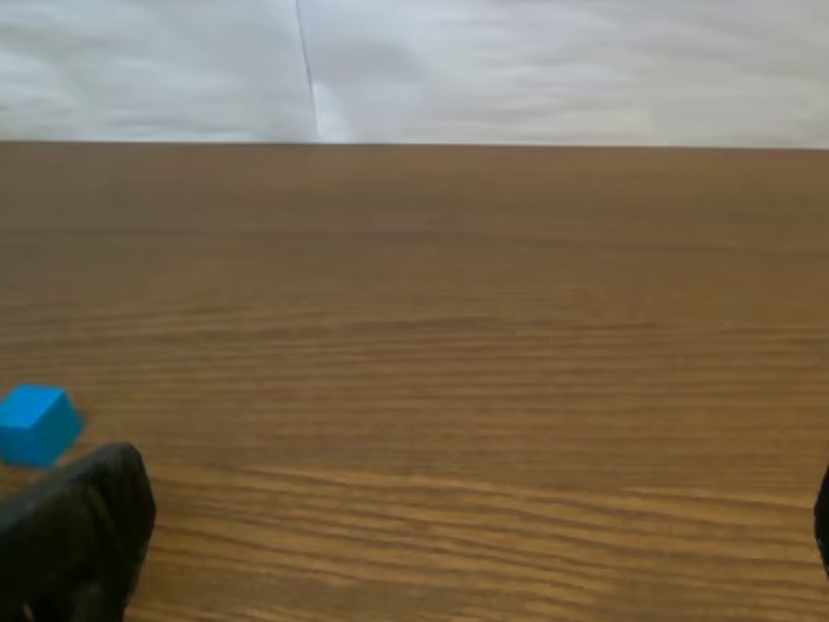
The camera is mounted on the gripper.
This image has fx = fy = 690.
the small blue cube @ 30,424 horizontal offset from tool tip: Left 212 mm.
end effector to the small blue cube @ 30,424 axial: 170 mm.
